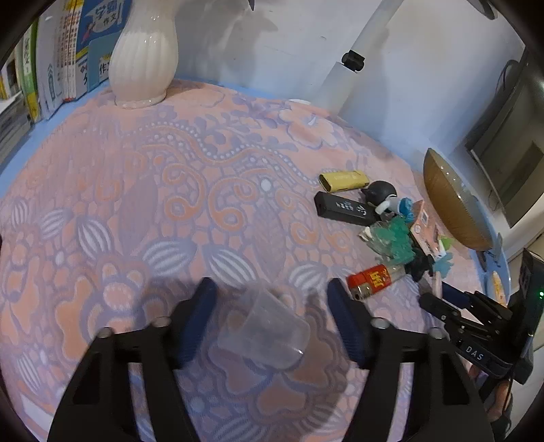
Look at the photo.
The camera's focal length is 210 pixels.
Q: Distance of the spot at (144,269) relative to the spot at (309,318)? Answer in millimetres.
A: 114 mm
Q: The spot at (315,278) is how far from the camera? Answer in millimetres.
A: 153 mm
Q: What's the z-distance of the spot at (367,83) from the camera? Answer in millimetres.
A: 316 mm
Q: Could you work out the distance between the spot at (152,375) and the spot at (330,356)? Answer in millimetres.
A: 120 mm
Q: Relative to the camera, is the spot at (446,198) nearer than the spot at (330,356)?
A: no
Q: Distance from camera: which is greater, the spot at (144,269) or the spot at (152,375)?
A: the spot at (144,269)
Q: Does the spot at (309,318) fall at a range of less than 300 mm from the camera?
A: yes
